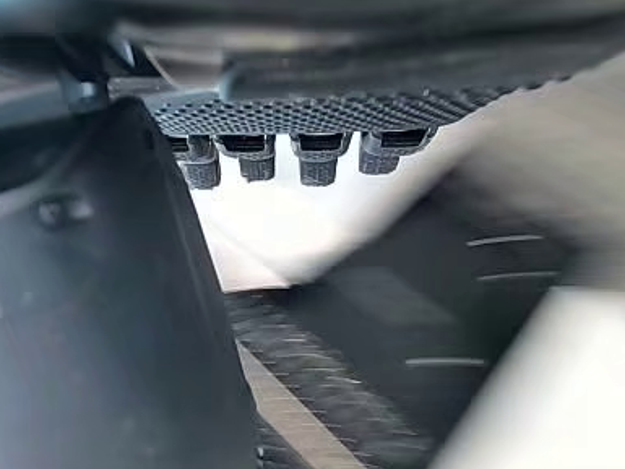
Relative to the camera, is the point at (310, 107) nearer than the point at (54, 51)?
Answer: no
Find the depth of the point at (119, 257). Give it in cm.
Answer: about 5.3 cm
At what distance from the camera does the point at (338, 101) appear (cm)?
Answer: about 7.4 cm
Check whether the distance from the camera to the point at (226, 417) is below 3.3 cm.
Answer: no
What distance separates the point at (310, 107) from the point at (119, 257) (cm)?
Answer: about 3.8 cm
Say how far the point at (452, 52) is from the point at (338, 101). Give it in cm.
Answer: about 2.2 cm
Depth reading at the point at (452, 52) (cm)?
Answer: about 5.5 cm
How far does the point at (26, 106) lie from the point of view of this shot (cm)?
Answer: about 5.0 cm
